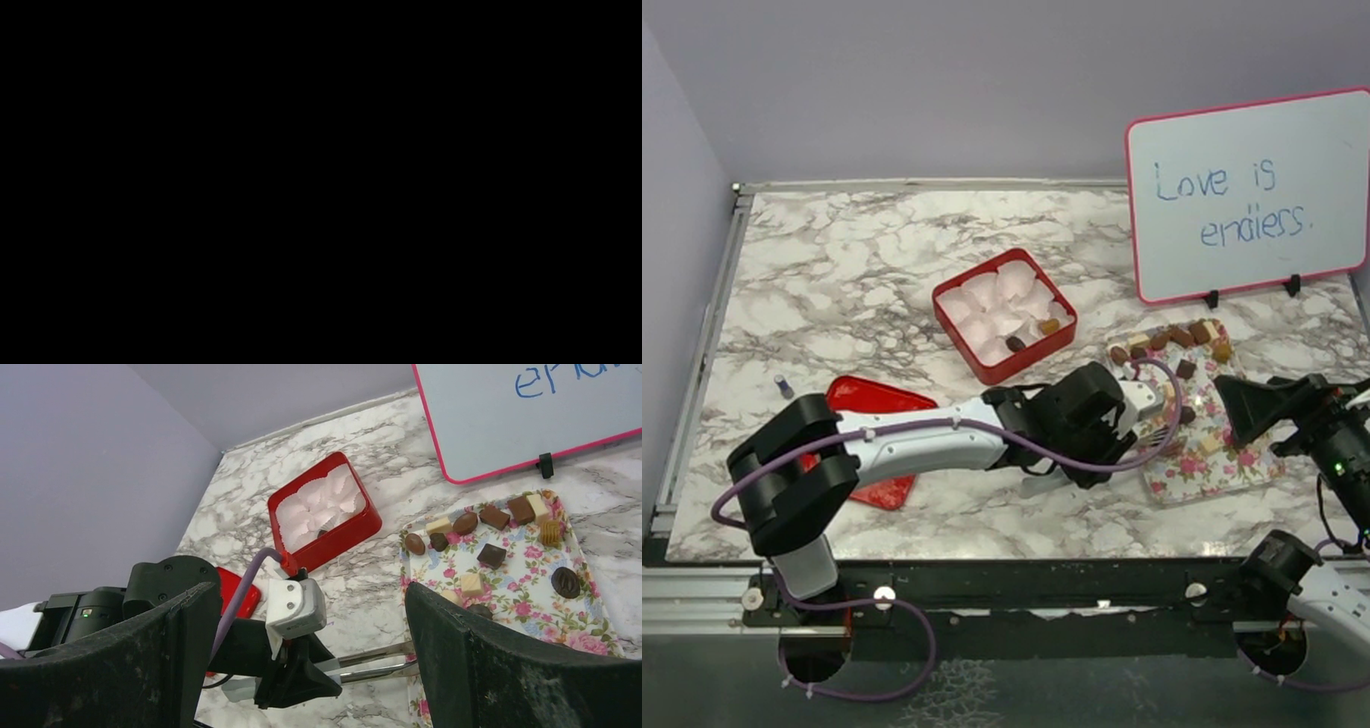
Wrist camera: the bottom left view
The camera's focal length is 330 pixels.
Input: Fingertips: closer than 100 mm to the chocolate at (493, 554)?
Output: Nope
